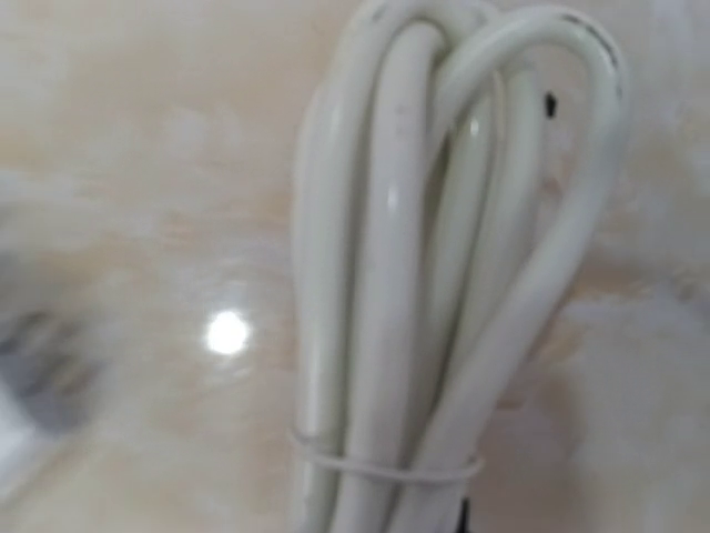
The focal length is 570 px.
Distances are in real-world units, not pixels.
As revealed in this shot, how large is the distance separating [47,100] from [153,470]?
0.112m

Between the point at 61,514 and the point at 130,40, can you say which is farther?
the point at 130,40

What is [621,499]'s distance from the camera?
134 millimetres

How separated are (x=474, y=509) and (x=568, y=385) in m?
0.040

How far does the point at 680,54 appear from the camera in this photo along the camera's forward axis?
0.158 meters

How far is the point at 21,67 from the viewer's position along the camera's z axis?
0.515 ft

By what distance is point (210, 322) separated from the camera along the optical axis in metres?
0.143

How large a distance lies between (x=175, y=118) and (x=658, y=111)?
0.142 meters

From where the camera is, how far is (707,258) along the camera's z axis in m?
0.146

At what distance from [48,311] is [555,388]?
5.38 inches

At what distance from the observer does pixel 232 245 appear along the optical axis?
0.480ft

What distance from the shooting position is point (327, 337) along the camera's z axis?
0.272ft

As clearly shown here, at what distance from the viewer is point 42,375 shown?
14.0 centimetres

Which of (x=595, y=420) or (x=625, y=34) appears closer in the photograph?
(x=595, y=420)

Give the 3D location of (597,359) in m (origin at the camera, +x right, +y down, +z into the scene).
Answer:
(0.065, 0.024, 0.141)

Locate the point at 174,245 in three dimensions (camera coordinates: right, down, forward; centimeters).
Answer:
(-4.6, -0.6, 14.6)

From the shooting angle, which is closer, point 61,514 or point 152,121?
point 61,514
